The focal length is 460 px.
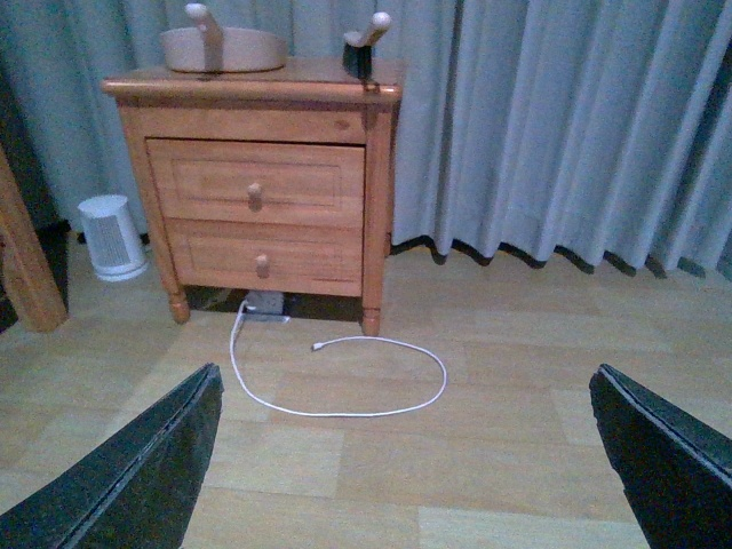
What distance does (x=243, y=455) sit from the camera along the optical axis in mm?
724

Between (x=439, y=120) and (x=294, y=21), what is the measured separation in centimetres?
36.6

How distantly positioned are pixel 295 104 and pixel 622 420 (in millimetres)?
730

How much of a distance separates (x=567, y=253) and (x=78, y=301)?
1295 mm

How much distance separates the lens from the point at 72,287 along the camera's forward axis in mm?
1132

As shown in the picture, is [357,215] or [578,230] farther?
[578,230]

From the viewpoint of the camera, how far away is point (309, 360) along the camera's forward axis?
3.031ft

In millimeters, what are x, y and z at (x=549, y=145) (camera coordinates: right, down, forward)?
(401, -292, 990)

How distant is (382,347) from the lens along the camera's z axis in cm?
96.5

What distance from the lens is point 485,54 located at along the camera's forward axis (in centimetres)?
95.0

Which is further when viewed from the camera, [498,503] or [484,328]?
[484,328]

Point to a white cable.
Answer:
[344, 415]

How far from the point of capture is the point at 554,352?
0.967 meters

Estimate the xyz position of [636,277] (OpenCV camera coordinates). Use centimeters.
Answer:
(73.0, -0.6, 122.0)

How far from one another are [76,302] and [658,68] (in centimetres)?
137.3

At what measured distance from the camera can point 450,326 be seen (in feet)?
3.407

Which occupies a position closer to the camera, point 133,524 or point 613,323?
point 133,524

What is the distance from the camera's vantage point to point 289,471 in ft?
2.305
